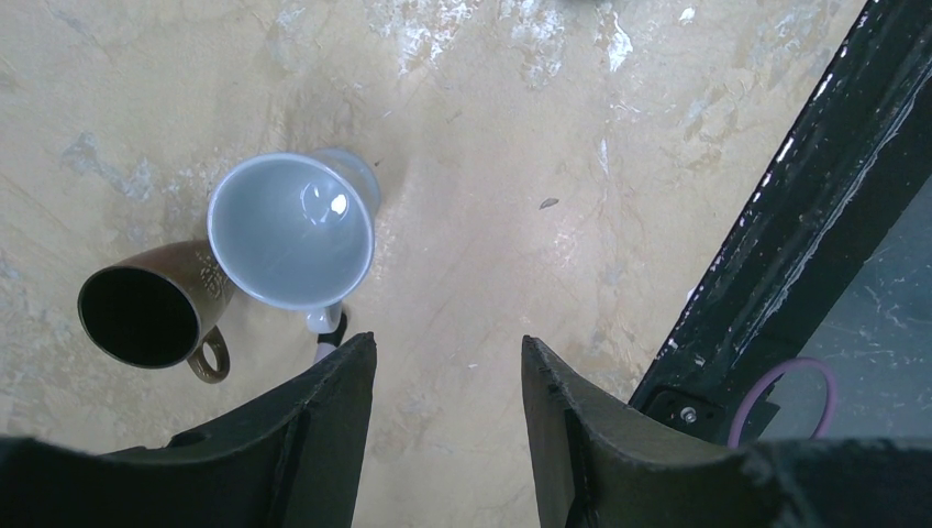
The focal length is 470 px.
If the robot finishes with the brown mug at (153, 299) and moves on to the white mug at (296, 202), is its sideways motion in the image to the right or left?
right

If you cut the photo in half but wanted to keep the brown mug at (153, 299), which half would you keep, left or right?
left

